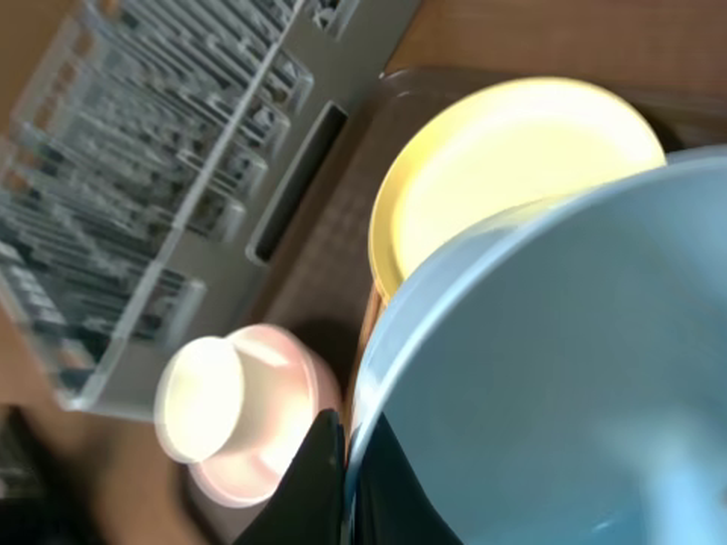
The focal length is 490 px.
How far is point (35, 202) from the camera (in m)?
0.68
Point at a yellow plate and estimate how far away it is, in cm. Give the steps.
Position in the image: (541, 137)
Opposite edges: (370, 227), (624, 101)
Apparent span = √((624 - 370)² + (227 - 101)²) = 284 px
Real span ≈ 17.5 cm
Depth = focal length × real span / apparent span = 490 × 17.5 / 284 = 30.2 cm
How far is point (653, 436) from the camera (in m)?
0.14
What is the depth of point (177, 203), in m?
0.54
